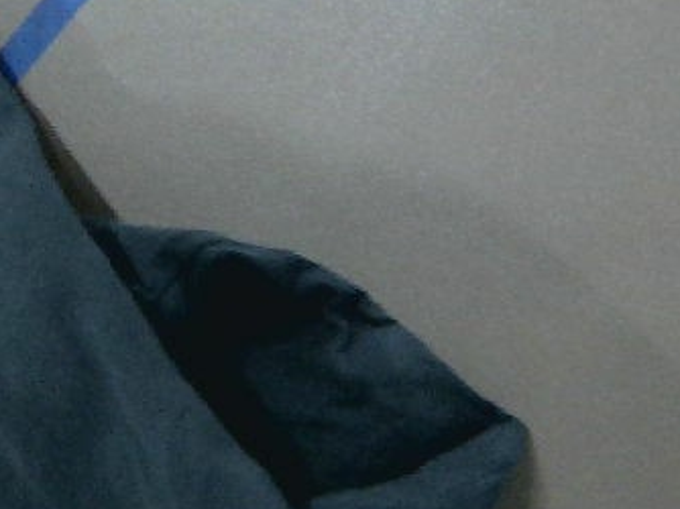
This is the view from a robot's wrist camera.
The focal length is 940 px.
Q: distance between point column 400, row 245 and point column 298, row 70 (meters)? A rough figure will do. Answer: 0.04
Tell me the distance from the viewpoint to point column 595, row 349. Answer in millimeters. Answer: 177
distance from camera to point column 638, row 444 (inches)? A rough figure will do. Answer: 7
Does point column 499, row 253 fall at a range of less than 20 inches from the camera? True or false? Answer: true
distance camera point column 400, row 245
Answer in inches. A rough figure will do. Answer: 8
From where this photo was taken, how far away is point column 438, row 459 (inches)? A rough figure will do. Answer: 7
